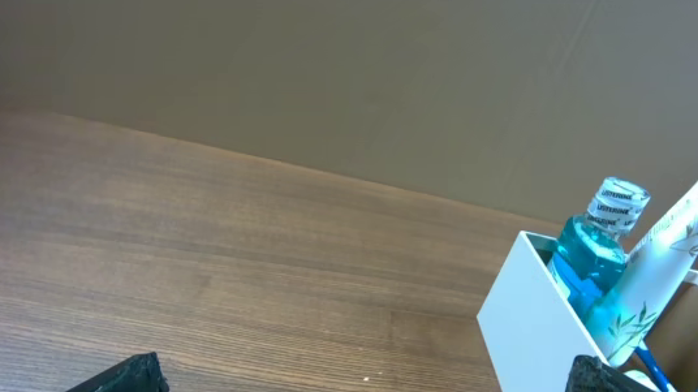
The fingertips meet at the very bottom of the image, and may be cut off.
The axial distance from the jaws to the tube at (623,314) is 7.3 inches.
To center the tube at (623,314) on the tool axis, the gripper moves 7.7 inches right and 5.0 inches down.
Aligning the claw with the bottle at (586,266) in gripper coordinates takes 6.4 inches right and 3.6 inches down.
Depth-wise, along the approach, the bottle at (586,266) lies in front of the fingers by 7.7 inches.
